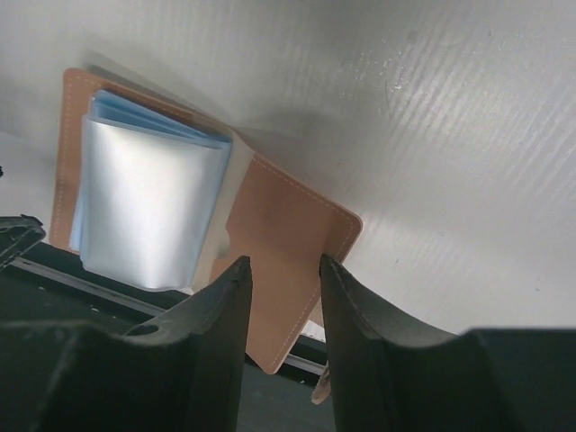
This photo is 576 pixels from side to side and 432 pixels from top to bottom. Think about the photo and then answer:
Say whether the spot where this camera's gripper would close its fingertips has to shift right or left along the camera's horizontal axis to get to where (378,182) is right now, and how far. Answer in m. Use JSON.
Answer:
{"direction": "right", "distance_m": 0.045}

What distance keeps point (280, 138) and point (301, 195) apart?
0.102ft

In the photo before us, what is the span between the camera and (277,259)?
0.605 ft

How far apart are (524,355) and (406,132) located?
0.148 metres

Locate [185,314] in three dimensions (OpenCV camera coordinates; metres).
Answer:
(-0.025, 0.022, 0.083)

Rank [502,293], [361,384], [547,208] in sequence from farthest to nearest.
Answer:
[502,293]
[547,208]
[361,384]

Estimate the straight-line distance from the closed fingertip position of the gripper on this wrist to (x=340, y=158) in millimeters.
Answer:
60

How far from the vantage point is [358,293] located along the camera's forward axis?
0.098 m

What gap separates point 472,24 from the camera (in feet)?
0.467

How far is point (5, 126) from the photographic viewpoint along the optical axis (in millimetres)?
195

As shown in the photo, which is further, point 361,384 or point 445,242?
point 445,242

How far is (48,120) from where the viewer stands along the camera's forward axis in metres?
0.191

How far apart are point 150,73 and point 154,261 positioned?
0.098 meters

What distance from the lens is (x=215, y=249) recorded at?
7.99 inches

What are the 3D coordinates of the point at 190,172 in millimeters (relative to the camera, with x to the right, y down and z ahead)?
(-50, -24, 173)

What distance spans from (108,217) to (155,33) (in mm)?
94

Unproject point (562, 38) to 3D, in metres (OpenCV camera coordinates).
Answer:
(0.107, -0.072, 0.139)

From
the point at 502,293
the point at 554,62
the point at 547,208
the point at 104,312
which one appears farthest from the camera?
the point at 104,312

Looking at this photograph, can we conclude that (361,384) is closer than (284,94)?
Yes

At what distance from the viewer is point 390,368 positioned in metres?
0.050

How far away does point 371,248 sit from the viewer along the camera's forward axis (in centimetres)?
19.1

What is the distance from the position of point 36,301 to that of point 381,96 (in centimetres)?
26.0

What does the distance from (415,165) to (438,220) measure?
0.032 metres

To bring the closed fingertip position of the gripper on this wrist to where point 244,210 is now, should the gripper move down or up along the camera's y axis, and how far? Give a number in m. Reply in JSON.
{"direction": "up", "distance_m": 0.023}

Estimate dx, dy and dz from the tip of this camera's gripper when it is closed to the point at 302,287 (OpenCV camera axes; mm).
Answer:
(7, 17, 33)

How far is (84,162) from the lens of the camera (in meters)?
0.174

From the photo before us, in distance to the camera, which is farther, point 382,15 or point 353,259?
point 353,259
